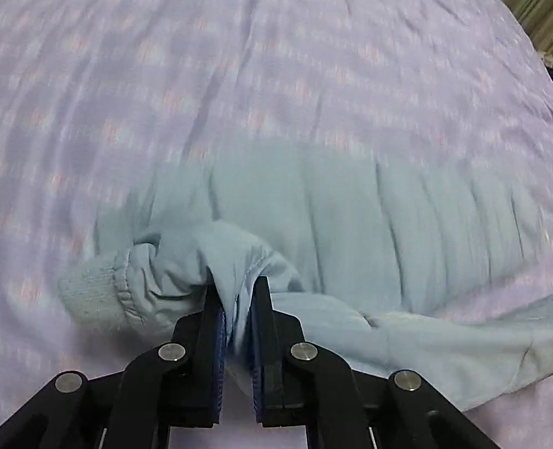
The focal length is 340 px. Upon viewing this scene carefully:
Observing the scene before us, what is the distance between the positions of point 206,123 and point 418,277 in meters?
0.228

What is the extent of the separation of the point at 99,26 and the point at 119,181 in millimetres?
211

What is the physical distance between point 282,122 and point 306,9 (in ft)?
0.686

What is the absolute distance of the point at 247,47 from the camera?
1.099ft

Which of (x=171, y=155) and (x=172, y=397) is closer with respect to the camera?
(x=172, y=397)

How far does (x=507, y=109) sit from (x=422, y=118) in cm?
24.6

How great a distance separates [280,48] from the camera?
1.138 feet

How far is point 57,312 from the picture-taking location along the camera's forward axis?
0.711ft

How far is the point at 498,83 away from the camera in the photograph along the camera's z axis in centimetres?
47.9

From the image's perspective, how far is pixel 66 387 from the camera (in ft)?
0.189

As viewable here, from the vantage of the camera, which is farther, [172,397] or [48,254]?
[48,254]

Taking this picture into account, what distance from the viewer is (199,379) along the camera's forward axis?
0.237 ft

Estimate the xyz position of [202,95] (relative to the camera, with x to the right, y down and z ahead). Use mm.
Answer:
(-69, -125, 302)

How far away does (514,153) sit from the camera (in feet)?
1.378

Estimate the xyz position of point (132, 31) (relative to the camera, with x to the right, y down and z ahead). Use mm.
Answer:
(-157, -217, 309)

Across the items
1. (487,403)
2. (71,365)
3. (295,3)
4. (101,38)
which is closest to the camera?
(71,365)

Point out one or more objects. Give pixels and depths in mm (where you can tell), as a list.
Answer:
- purple patterned sheet (131, 48): 301 mm
- ribbed cuff (92, 290)

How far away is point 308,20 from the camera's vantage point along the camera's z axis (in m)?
0.380
